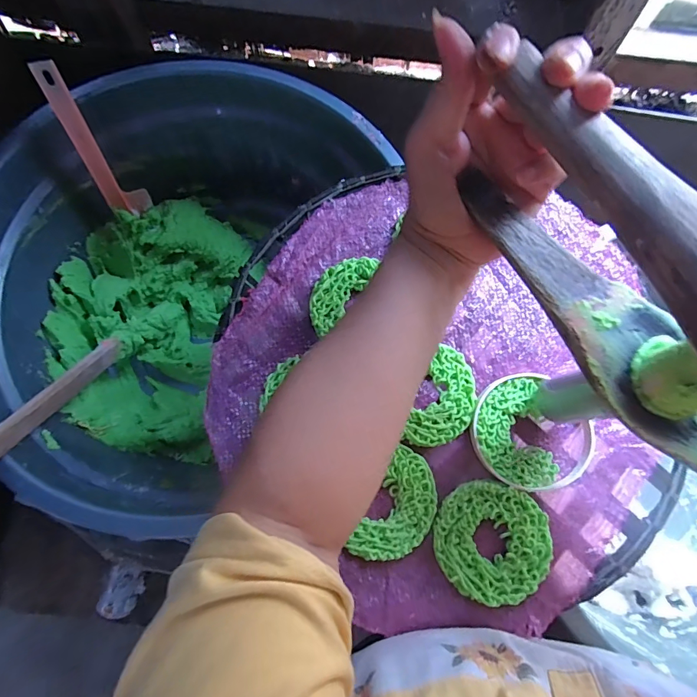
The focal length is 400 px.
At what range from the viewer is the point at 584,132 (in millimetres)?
162

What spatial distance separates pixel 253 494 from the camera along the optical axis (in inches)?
7.32

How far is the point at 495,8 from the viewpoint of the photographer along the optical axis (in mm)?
432

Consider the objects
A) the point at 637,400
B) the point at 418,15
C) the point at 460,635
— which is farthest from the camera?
the point at 418,15

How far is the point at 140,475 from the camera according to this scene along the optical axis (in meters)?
0.353

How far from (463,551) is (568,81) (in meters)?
0.276

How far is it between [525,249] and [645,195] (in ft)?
0.206

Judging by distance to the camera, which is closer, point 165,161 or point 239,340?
point 239,340

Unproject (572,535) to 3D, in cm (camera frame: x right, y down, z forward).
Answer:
(16.2, 13.6, 28.8)

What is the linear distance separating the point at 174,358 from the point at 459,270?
36.0cm

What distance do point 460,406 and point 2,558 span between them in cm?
52.9

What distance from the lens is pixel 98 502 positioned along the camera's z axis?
0.301 m

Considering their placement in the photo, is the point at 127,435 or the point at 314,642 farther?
the point at 127,435

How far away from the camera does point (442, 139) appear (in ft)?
0.660

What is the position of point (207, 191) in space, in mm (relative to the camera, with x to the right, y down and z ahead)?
(-180, -200, 506)

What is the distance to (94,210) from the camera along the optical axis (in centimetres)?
44.0

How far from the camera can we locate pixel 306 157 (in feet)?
1.407

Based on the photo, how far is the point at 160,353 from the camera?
0.468m

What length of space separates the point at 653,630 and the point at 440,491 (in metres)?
0.294

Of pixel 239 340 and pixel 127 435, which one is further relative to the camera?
pixel 127 435

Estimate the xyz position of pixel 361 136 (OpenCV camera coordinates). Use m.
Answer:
(0.012, -0.196, 0.368)

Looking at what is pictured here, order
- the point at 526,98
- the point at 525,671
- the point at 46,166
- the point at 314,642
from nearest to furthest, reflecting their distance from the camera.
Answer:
the point at 314,642 < the point at 526,98 < the point at 525,671 < the point at 46,166

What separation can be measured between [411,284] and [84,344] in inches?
15.88
